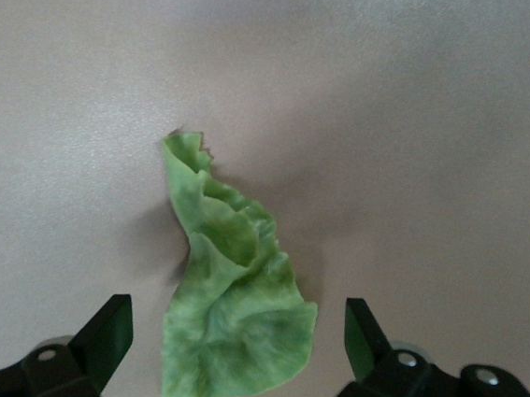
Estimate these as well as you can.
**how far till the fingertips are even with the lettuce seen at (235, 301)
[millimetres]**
5 millimetres

